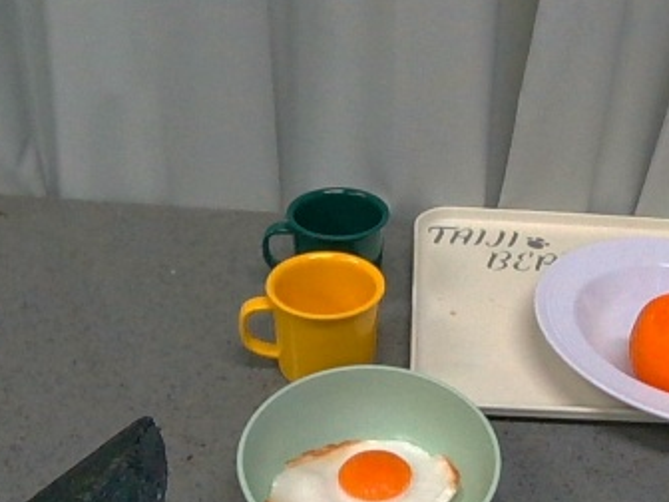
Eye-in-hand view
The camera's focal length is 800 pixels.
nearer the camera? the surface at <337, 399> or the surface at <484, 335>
surface at <337, 399>
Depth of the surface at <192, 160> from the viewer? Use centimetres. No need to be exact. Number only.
74
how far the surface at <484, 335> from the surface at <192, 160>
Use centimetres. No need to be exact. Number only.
32
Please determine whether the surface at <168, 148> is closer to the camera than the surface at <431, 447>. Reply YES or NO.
NO
